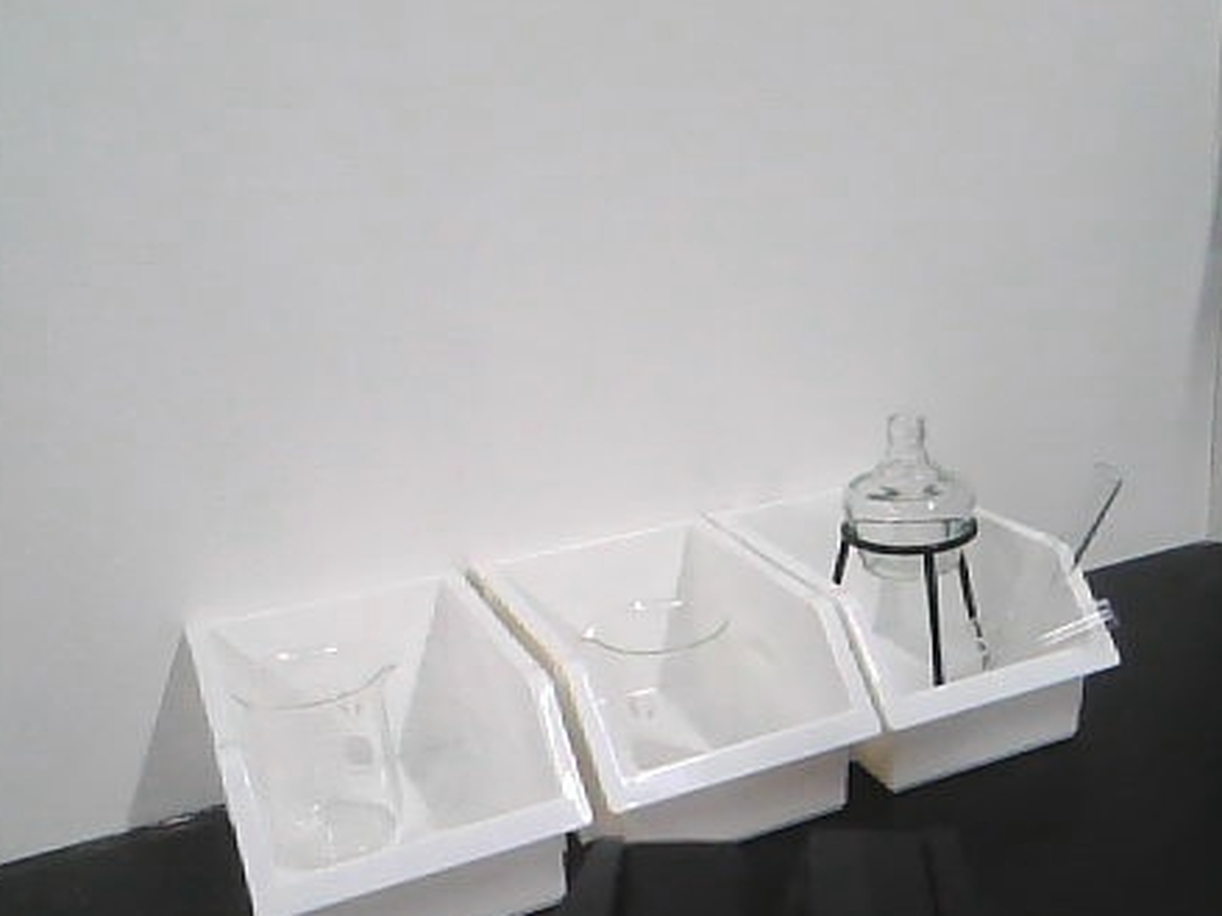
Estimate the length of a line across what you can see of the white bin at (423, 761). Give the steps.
Actual size ≈ 15.0 cm
Edges: (228, 809), (564, 728)
Size in pixels = √((564 - 228)² + (809 - 728)²) = 346 px
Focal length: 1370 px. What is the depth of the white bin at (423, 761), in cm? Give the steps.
Distance = focal length × actual size / size in pixels = 1370 × 15.0 / 346 = 59.4 cm
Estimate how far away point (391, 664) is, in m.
0.79
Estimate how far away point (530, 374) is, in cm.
81.3
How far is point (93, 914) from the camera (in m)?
0.70
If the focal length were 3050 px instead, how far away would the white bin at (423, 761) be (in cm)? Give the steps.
Distance = focal length × actual size / size in pixels = 3050 × 15.0 / 346 = 132.2 cm
